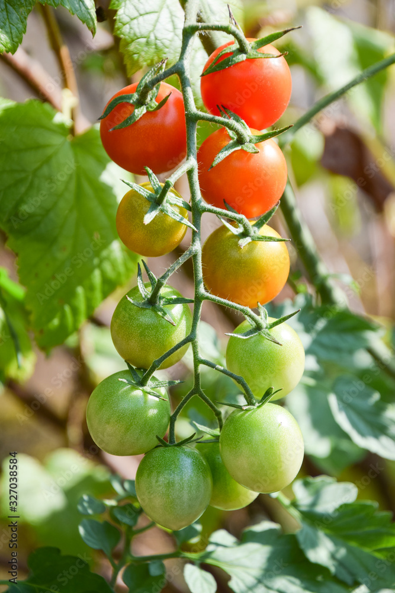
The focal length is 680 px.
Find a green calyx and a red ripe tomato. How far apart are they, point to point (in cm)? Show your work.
Green calyx: at (244, 54), depth ≈ 22.3 cm
Red ripe tomato: at (147, 133), depth ≈ 23.5 cm
Difference in the image plane ≈ 4.0 cm
Depth difference = 23.5 − 22.3 = 1.2 cm
Total distance = √(difference in the image plane² + depth difference²) = √(4.0² + 1.2²) = 4.2 cm
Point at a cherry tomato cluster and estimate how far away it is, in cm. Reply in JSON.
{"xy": [225, 274], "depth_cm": 23.6}
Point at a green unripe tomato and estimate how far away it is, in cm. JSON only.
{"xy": [262, 447], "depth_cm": 21.6}
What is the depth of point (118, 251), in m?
0.312
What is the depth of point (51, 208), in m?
0.305
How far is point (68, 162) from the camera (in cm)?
31.0
